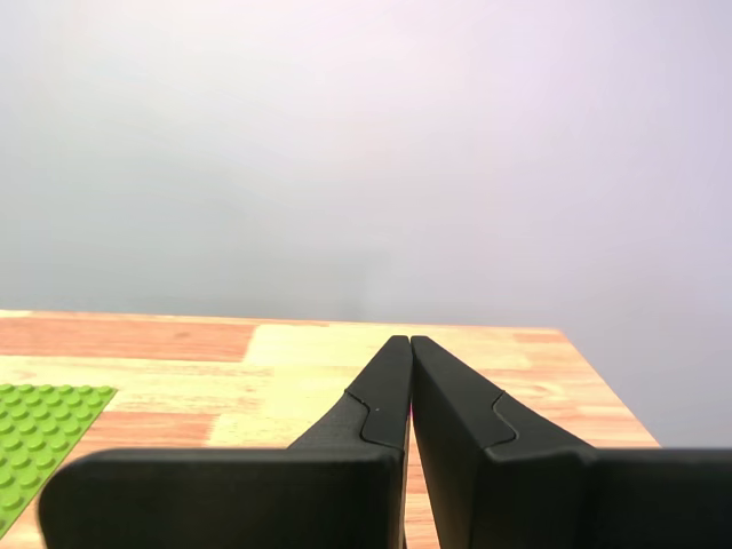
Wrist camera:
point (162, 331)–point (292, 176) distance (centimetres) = 56.6
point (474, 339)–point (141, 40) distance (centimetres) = 86.2
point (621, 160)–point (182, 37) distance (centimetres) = 95.3
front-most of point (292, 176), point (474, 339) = point (474, 339)
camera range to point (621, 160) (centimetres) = 98.8
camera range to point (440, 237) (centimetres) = 104.6
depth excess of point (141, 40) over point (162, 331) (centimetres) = 38.6
